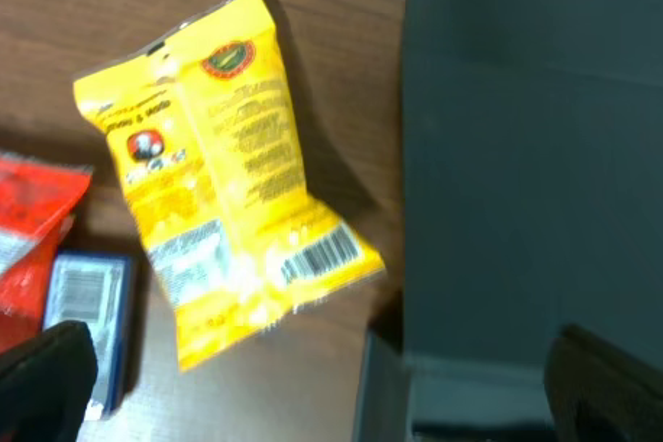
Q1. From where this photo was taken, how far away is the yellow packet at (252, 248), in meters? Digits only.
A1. 0.218

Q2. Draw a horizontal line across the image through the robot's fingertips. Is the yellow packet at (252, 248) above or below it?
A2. above

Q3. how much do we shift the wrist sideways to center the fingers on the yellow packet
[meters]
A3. 0.029 left

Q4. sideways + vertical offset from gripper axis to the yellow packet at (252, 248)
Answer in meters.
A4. 0.029 left / 0.051 down

